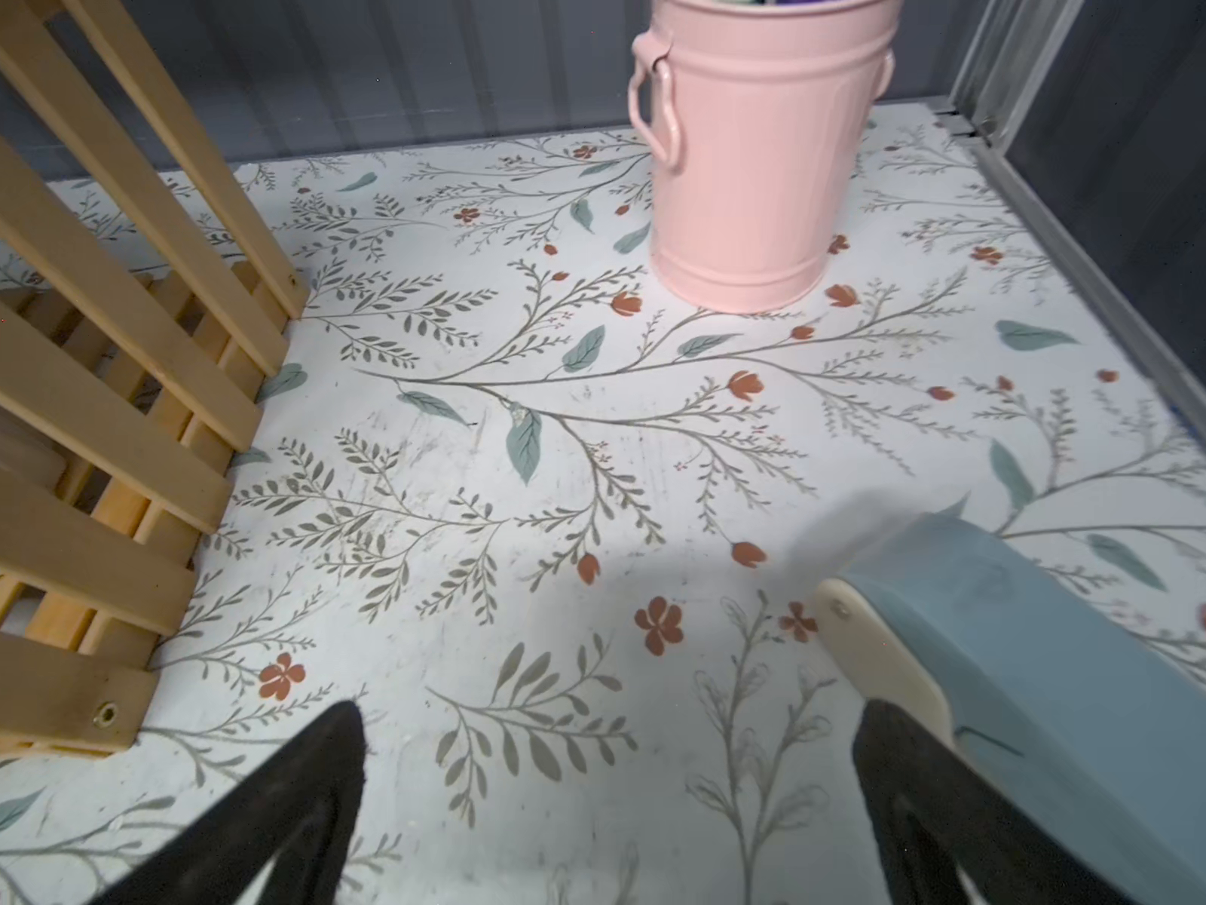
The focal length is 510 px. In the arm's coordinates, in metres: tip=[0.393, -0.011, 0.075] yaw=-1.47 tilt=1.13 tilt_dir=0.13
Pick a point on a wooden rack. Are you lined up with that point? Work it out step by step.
Wooden rack: pixel (54, 689)
Going straight down, the gripper lands at: (635, 784)
Error right in the picture: about -0.163 m
Error up in the picture: about 0.017 m
Picture right, in the arm's axes = (cos(yaw), sin(yaw)) = (cos(-1.47), sin(-1.47)) = (0.101, -0.995)
Picture up, in the arm's axes = (-sin(yaw), cos(yaw)) = (0.995, 0.101)
Move = error right * picture right + error up * picture up = -0.163 * (0.101, -0.995) + 0.017 * (0.995, 0.101) = (0.000, 0.164) m
Target = tip + move = (0.393, -0.011) + (0.000, 0.164) = (0.393, 0.153) m
Distance to move = sqrt(0.000^2 + 0.164^2) = 0.164 m
Lined up (within 0.02 m)? 0.164 >= 0.02, so no
